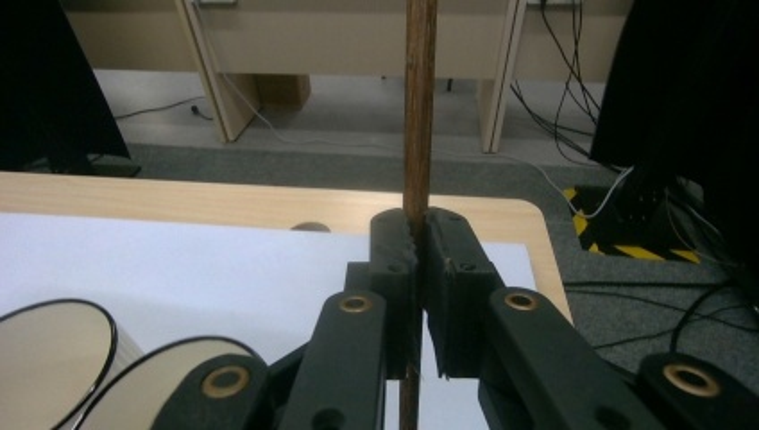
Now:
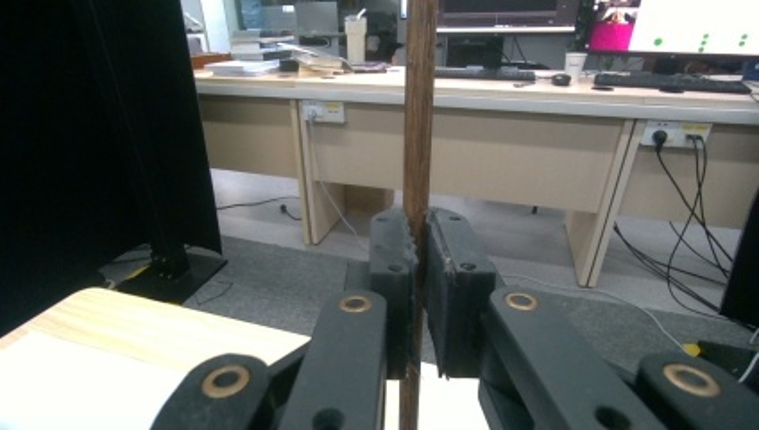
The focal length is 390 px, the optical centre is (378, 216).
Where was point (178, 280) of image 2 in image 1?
hidden
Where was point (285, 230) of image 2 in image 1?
[199, 131]
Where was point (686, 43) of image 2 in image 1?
out of view
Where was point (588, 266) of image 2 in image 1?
[489, 132]
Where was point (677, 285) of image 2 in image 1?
[567, 143]
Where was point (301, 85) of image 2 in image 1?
out of view
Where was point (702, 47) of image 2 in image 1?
out of view
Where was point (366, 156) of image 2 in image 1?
[265, 40]
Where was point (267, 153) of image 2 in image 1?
[158, 45]
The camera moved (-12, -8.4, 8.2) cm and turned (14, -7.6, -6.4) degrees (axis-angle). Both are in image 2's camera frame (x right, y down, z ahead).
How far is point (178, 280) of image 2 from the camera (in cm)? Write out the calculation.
Same point in image 1: hidden, so can't triangulate
Depth by eye ≈ 157.4 cm
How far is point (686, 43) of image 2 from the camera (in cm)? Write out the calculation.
Same point in image 1: out of view, so can't triangulate
Depth by eye ≈ 138.0 cm
